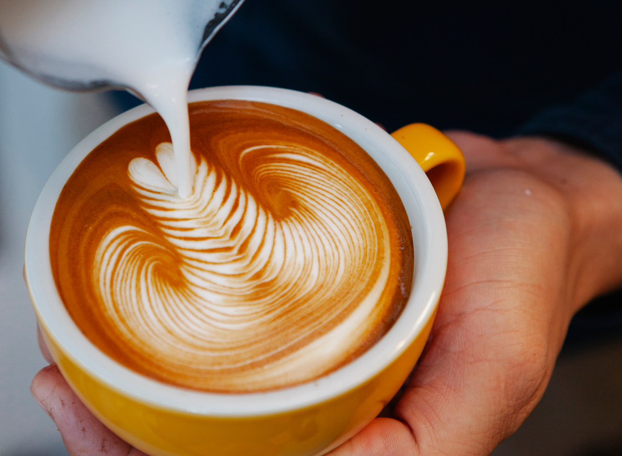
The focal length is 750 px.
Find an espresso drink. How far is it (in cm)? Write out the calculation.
Position in the image: (231, 249)
Edges: (50, 247), (410, 252)
Apparent size = √((410 − 50)² + (252 − 247)²) = 360 px
Physical size ≈ 9.4 cm
Depth = focal length × physical size ÷ apparent size = 750 × 9.4 ÷ 360 = 19.6 cm
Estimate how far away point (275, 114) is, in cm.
23.0
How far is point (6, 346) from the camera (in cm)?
26.2
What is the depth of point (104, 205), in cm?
20.0
